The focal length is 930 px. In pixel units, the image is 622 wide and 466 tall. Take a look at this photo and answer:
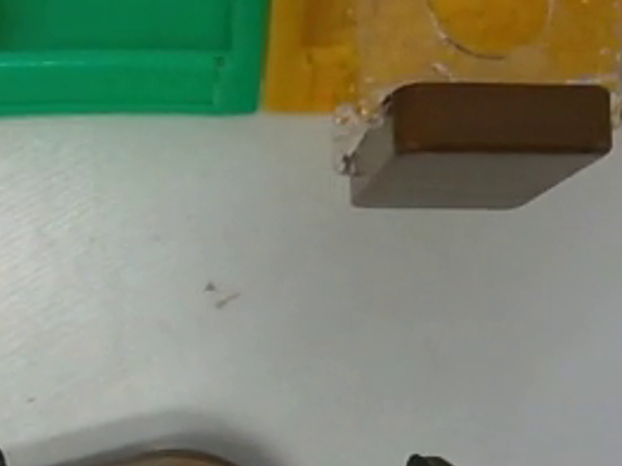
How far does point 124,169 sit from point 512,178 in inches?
6.20

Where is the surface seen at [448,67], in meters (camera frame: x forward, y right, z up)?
(0.271, 0.037, 0.045)

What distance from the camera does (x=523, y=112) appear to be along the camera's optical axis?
0.260 meters

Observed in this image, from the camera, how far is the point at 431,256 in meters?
0.388

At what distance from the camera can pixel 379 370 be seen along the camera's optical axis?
15.29 inches

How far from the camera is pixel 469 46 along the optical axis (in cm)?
27.3

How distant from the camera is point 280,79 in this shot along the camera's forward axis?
33.1 cm

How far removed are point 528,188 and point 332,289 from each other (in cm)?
10.8

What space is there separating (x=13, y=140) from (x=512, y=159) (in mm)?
200

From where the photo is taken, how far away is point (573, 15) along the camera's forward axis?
28.2cm

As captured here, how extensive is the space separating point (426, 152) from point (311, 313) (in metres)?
0.141

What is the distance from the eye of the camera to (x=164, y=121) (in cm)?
37.2

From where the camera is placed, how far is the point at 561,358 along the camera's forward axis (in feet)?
1.302

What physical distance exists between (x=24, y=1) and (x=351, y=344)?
0.185 m

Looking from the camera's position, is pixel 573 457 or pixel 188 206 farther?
pixel 573 457

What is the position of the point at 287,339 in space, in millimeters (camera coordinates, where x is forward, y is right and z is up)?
(383, -10, -44)

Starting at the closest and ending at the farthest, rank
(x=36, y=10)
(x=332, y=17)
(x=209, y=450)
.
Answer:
1. (x=332, y=17)
2. (x=36, y=10)
3. (x=209, y=450)

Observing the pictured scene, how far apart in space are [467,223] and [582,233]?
0.157 feet

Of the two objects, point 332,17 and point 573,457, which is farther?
point 573,457

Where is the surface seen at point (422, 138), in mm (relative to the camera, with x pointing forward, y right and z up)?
(256, 29, 24)

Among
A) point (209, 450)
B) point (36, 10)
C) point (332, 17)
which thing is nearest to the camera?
point (332, 17)

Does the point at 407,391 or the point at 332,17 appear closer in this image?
the point at 332,17

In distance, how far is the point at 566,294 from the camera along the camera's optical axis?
1.297ft
